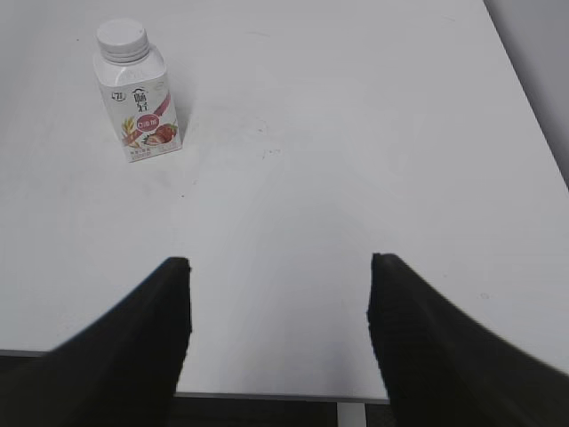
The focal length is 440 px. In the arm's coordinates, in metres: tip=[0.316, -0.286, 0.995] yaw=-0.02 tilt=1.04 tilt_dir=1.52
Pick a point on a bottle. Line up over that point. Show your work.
Bottle: at (138, 110)
Going straight down, the gripper lands at: (260, 421)
Gap right in the picture ≈ -0.111 m
Gap up in the picture ≈ 0.232 m
Picture right, in the arm's axes = (cos(yaw), sin(yaw)) = (cos(-0.02), sin(-0.02)) = (1.000, -0.020)
Picture up, in the arm's axes = (-sin(yaw), cos(yaw)) = (0.020, 1.000)
Move = gap right × picture right + gap up × picture up = -0.111 × (1.000, -0.020) + 0.232 × (0.020, 1.000) = (-0.106, 0.234) m
Target = tip + move = (0.316, -0.286) + (-0.106, 0.234) = (0.210, -0.052) m
Length of the move = √((-0.106)² + 0.234²) = 0.257 m
Lined up to begin with (within 0.02 m)? 0.257 ≥ 0.02, so no
